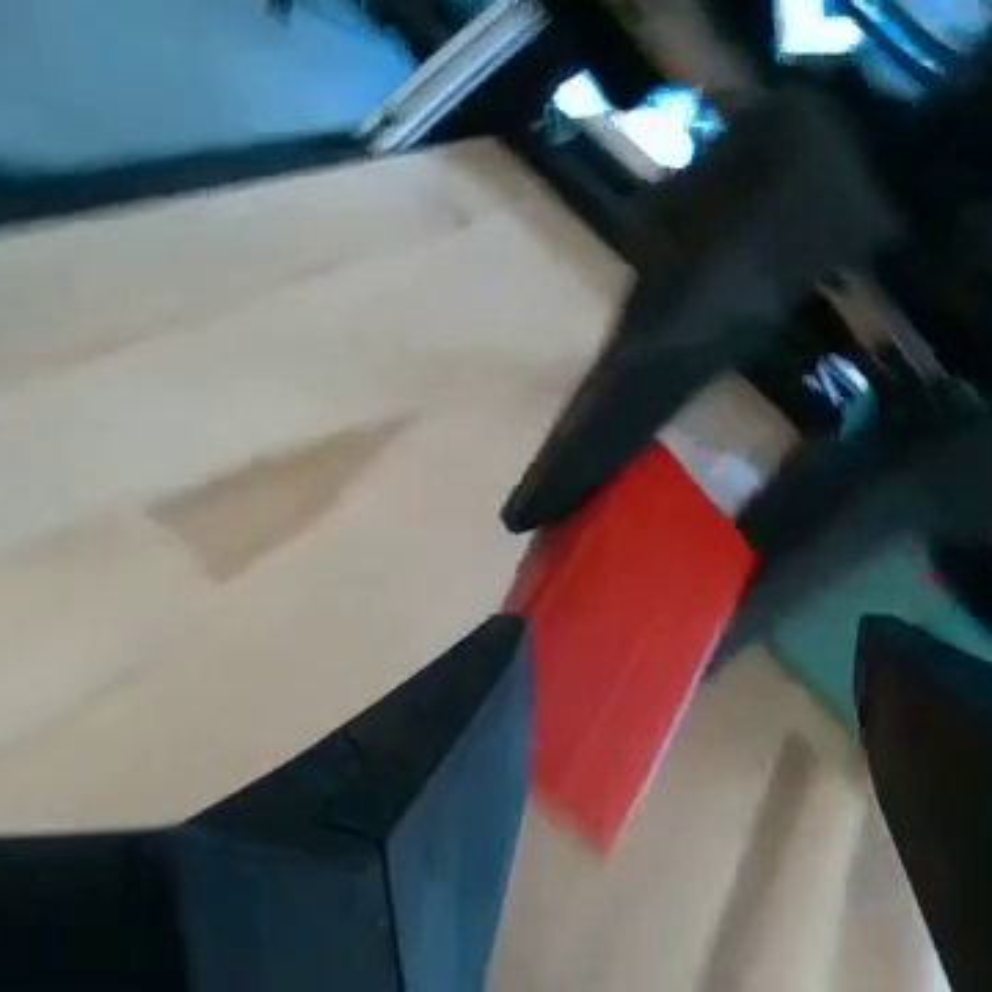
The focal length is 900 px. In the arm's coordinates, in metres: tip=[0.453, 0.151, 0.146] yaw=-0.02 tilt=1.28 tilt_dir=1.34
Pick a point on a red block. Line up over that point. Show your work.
Red block: pixel (637, 574)
Where the gripper would land: (606, 738)
Offset right in the image ≈ 0.001 m
Offset up in the image ≈ 0.024 m
Image right, in the arm's axes = (cos(yaw), sin(yaw)) = (cos(-0.02), sin(-0.02)) = (1.000, -0.020)
Image up, in the arm's axes = (-sin(yaw), cos(yaw)) = (0.020, 1.000)
Move = offset right × image right + offset up × image up = 0.001 × (1.000, -0.020) + 0.024 × (0.020, 1.000) = (0.001, 0.024) m
New position = tip + move = (0.453, 0.151) + (0.001, 0.024) = (0.454, 0.175) m
Length of the move = √(0.001² + 0.024²) = 0.024 m
Lined up to begin with (within 0.02 m)? 0.024 ≥ 0.02, so no
